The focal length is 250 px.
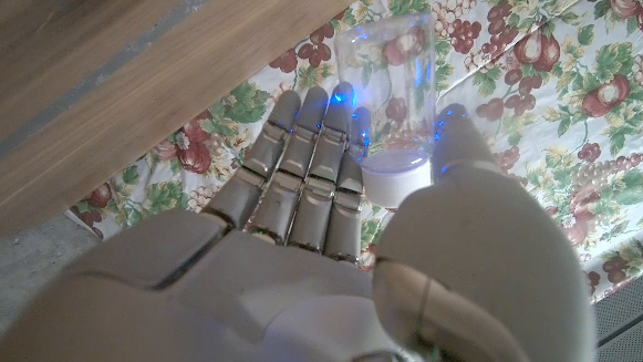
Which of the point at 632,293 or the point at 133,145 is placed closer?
the point at 133,145

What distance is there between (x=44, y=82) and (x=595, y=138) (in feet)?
2.697

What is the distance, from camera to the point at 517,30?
1.481 ft

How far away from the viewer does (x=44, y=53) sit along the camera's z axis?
18.5 centimetres

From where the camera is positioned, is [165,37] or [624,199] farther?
[624,199]

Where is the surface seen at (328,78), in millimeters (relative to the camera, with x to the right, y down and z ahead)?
(15, -181, 476)

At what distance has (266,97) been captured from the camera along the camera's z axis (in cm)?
48.5

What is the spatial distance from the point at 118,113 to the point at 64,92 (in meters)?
0.084

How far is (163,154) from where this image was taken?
1.681ft

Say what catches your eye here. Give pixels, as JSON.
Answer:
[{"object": "clear medicine bottle", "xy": [385, 90]}]

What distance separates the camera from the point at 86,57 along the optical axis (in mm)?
209

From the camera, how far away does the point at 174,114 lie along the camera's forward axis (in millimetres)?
416

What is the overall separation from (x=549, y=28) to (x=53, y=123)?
29.37 inches

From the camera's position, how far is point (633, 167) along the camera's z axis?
0.481 meters

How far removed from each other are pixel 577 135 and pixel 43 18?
0.759 m

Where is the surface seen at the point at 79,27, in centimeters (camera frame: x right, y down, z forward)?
(-16.2, -9.5, 18.2)

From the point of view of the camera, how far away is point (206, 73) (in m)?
0.354
